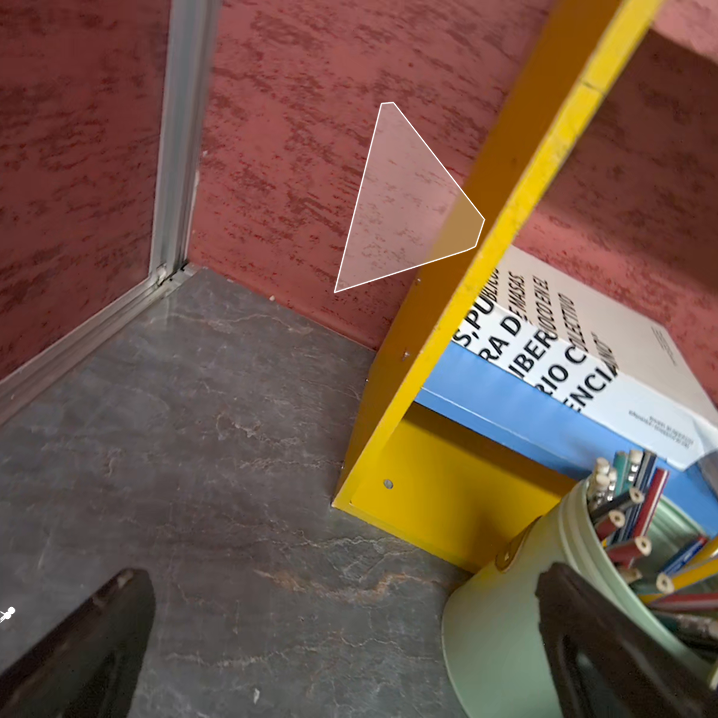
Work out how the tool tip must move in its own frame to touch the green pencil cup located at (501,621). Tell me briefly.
The move is 10 centimetres right, 17 centimetres down and 9 centimetres forward.
